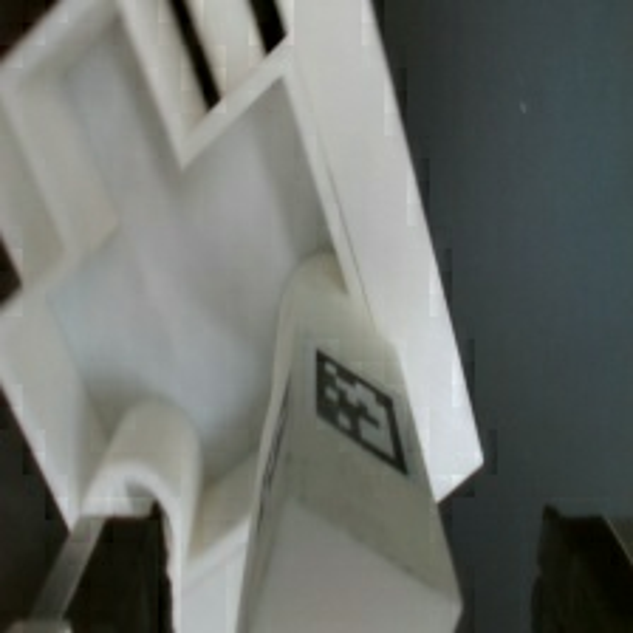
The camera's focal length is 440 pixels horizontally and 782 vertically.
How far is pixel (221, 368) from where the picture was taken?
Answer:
Roughly 162 millimeters.
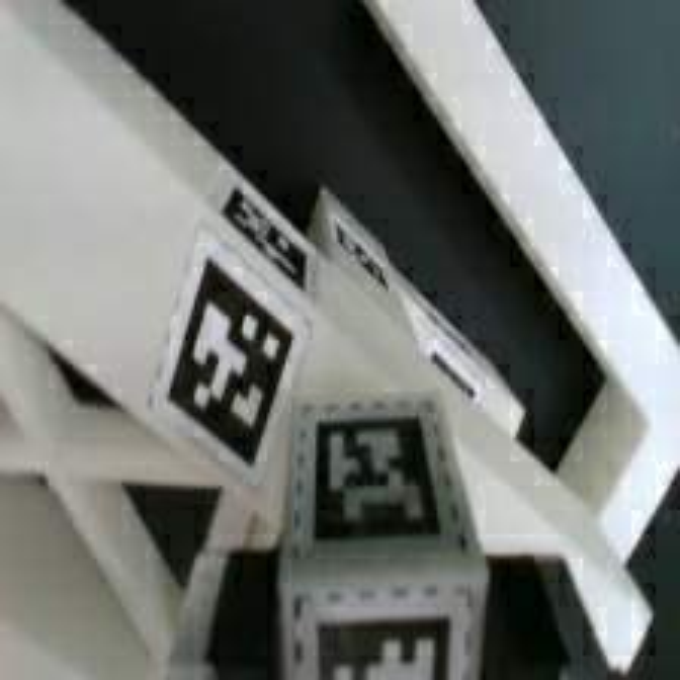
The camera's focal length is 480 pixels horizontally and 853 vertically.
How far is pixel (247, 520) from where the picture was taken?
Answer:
Roughly 112 millimeters.
